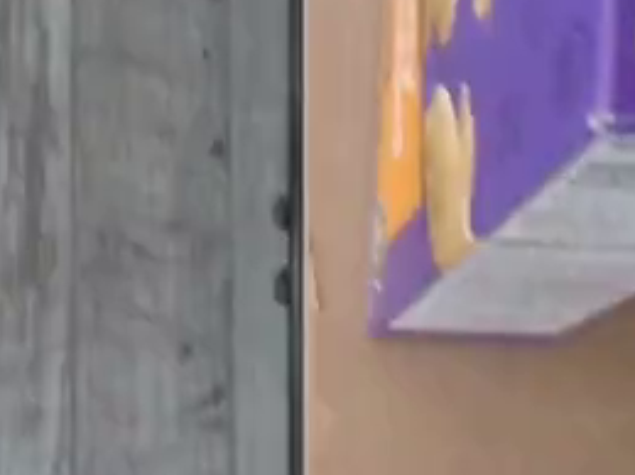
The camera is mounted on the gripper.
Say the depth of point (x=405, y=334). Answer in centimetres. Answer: 36.7 cm
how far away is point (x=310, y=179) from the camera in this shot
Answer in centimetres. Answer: 38.5 cm
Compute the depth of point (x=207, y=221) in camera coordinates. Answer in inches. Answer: 17.7 in
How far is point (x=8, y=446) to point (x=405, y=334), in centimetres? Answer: 13.4 cm
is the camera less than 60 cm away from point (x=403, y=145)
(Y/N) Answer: Y
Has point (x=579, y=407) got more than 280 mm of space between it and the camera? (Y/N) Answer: Y
